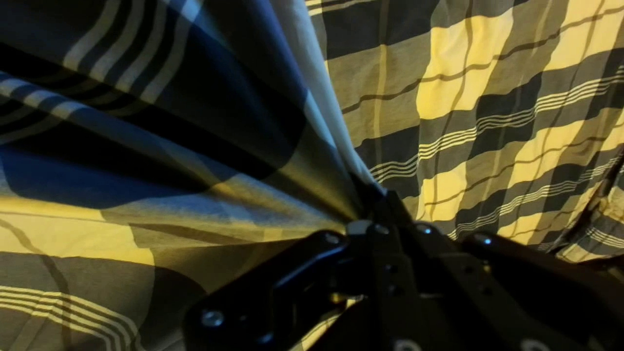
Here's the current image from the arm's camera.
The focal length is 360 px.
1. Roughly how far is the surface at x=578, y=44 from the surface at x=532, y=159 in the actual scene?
0.267 m
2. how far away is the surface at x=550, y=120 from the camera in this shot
0.724 m
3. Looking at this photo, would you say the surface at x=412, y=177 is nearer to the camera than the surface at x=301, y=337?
no
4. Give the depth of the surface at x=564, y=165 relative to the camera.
0.877 m
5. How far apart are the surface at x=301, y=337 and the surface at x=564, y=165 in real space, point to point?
0.988 m
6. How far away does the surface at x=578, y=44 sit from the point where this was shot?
0.607 m
